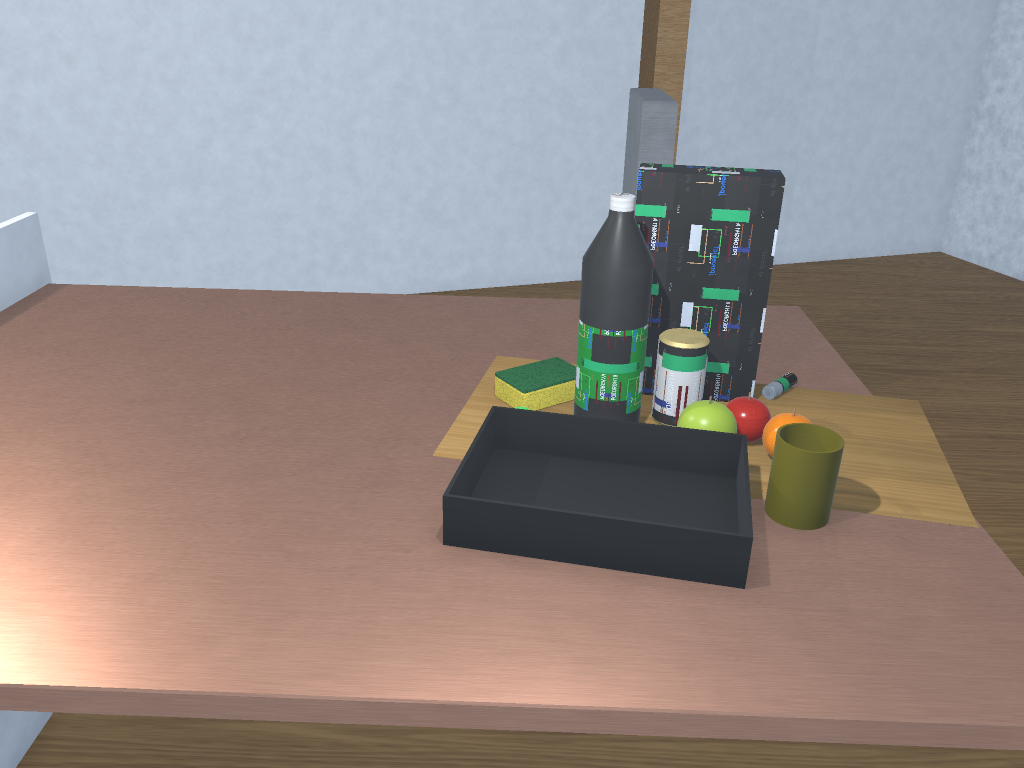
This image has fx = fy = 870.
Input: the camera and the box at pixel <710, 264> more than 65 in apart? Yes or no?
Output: no
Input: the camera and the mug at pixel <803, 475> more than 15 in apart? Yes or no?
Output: yes
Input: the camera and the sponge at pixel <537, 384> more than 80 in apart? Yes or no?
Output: no
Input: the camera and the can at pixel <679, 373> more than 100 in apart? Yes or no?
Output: no
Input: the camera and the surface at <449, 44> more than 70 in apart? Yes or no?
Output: yes
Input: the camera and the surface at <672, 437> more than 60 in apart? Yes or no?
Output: no
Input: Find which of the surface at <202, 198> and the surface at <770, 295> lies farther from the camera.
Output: the surface at <770, 295>
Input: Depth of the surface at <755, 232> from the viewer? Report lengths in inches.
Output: roughly 44.9 in
